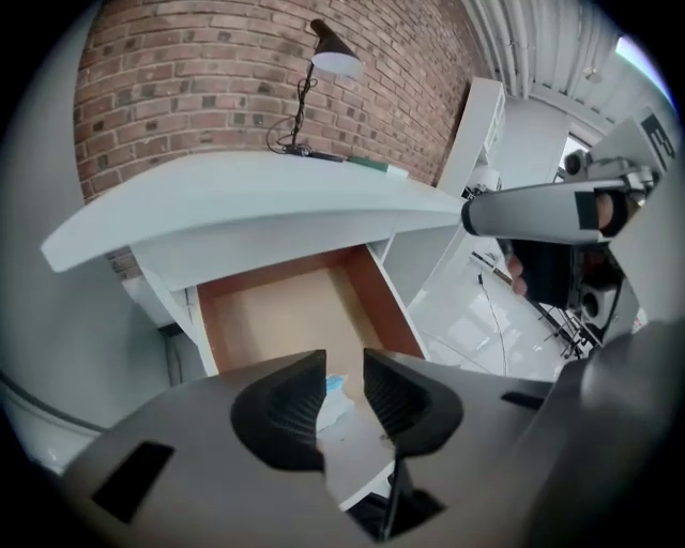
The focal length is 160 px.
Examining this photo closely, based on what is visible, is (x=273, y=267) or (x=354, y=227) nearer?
(x=354, y=227)

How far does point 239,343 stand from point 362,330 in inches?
8.83

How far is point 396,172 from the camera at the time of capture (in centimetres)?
57.2

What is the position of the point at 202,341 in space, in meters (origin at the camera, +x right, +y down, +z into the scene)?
(-0.145, 0.069, 0.128)

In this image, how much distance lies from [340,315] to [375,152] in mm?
844

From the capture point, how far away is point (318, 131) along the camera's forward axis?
50.0 centimetres

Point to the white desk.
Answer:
(247, 193)

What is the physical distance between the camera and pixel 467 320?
1.014m

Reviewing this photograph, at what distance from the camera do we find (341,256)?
33.6 centimetres

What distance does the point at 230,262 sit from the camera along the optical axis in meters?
0.122

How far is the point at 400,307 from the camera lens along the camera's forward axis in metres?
0.268

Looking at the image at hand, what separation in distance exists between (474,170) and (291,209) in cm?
182.1

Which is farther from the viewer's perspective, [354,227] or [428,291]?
[428,291]

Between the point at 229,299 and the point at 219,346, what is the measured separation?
7.5 cm

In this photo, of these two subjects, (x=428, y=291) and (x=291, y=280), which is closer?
(x=291, y=280)

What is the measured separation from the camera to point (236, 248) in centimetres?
11.7

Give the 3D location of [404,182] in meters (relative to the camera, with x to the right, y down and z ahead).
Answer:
(0.191, -0.292, 0.453)

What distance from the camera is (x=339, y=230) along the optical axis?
0.592ft

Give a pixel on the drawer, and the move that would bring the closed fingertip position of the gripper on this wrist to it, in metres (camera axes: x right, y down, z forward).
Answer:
(286, 316), offset (-0.106, 0.018, 0.154)
